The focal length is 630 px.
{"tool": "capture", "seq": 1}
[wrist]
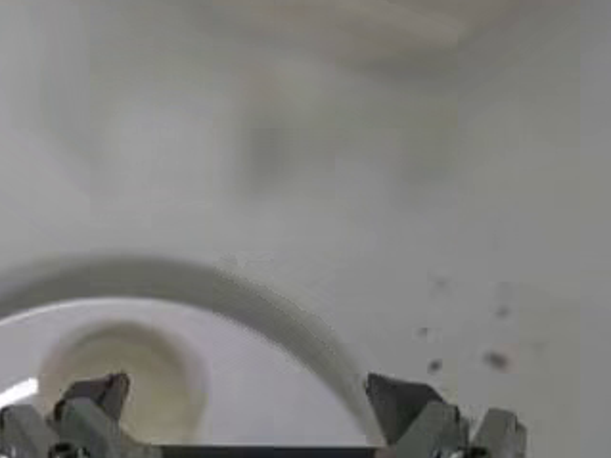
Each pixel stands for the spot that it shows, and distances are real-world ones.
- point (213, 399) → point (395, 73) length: 20 centimeters.
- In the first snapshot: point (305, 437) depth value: 32 centimeters.
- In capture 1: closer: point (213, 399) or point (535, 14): Point (213, 399).
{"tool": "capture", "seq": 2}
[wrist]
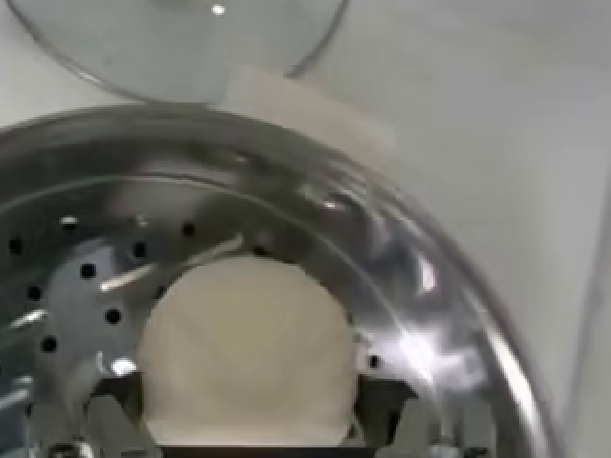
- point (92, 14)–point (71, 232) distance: 23 centimeters.
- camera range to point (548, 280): 51 centimeters.
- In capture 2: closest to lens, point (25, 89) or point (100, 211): Point (100, 211).
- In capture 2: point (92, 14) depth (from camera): 43 centimeters.
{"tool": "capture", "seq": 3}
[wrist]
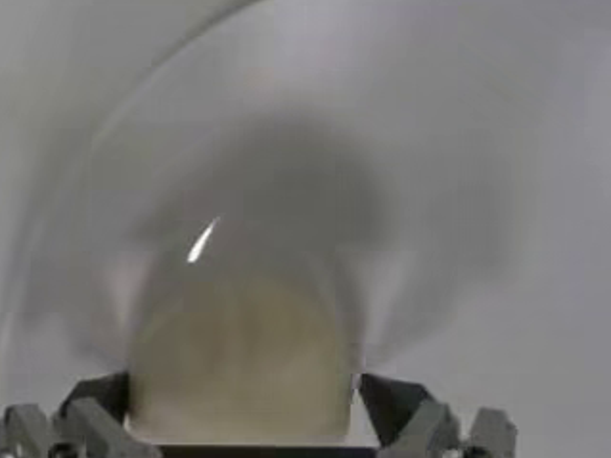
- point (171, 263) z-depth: 23 centimeters.
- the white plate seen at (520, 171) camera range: 25 centimeters.
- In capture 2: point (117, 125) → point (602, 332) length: 41 centimeters.
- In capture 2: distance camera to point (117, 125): 25 centimeters.
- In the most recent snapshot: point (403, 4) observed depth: 23 centimeters.
